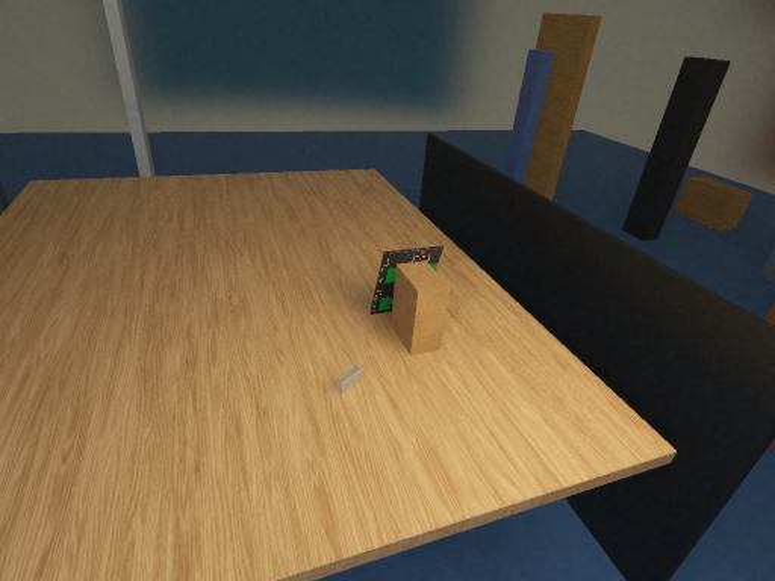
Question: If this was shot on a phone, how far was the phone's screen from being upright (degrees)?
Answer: 31

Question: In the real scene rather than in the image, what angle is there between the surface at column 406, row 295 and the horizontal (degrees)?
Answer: 90

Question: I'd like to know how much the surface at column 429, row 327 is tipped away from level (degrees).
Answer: 90

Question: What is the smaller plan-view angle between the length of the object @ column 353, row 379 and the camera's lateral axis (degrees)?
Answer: 52

